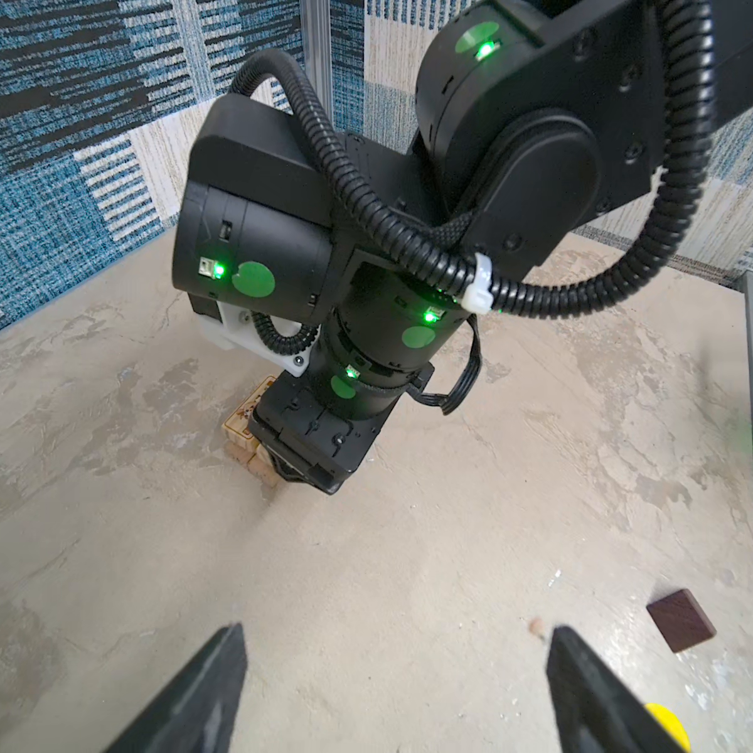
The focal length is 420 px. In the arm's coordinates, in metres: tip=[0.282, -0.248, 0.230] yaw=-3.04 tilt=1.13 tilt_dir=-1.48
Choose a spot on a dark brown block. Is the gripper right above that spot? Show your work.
Dark brown block: at (679, 620)
Going straight down, the gripper lands at: (381, 678)
Gap right in the picture ≈ 0.210 m
Gap up in the picture ≈ 0.031 m
Picture right, in the arm's axes = (cos(yaw), sin(yaw)) = (cos(-3.04), sin(-3.04)) = (-0.995, -0.101)
Picture up, in the arm's axes = (-sin(yaw), cos(yaw)) = (0.101, -0.995)
Move = gap right × picture right + gap up × picture up = 0.210 × (-0.995, -0.101) + 0.031 × (0.101, -0.995) = (-0.206, -0.052) m
New position = tip + move = (0.282, -0.248) + (-0.206, -0.052) = (0.076, -0.300) m
Length of the move = √((-0.206)² + (-0.052)²) = 0.212 m
Lined up (within 0.02 m)? 0.212 ≥ 0.02, so no
